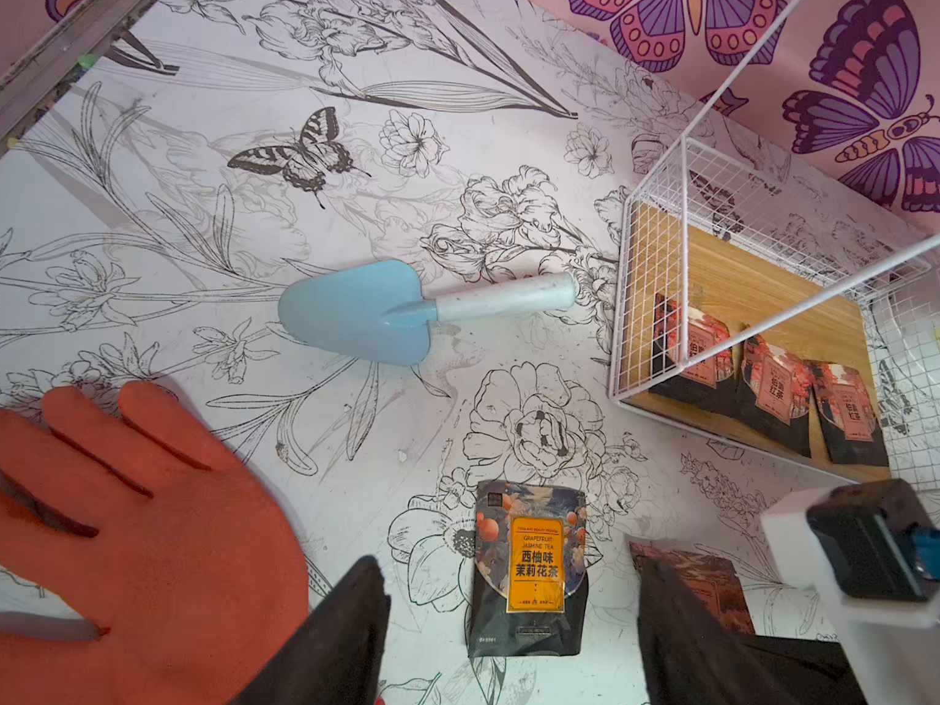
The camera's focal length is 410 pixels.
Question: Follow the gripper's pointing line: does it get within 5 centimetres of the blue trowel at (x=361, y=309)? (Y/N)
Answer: N

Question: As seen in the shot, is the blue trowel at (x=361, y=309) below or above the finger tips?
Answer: above

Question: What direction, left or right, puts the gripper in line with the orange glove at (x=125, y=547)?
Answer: left

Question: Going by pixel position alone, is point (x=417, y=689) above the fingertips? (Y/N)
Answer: N

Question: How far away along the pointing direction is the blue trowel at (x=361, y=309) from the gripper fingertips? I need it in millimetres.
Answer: 186 millimetres

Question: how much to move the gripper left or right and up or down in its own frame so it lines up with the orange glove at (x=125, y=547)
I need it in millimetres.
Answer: left: 179 millimetres, down: 74 millimetres

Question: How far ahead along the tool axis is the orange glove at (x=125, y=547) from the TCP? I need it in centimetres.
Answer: 6.8 centimetres

